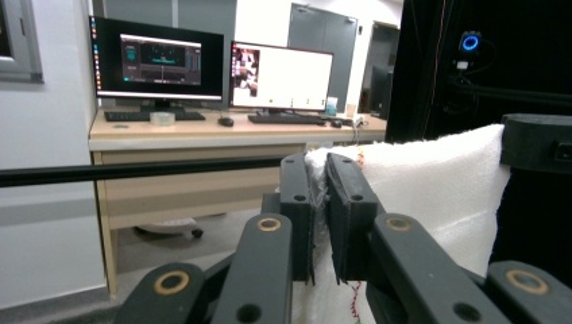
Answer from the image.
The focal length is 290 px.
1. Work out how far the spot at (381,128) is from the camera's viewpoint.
Looks like 68.4 in.
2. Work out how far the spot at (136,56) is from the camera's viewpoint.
Looks like 54.6 in.
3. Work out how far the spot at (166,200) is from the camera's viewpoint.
Looks like 50.8 in.
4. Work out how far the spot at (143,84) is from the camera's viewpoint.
Looks like 56.6 in.
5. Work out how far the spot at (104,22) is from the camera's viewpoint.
Looks like 51.0 in.
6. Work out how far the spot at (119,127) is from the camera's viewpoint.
Looks like 45.6 in.
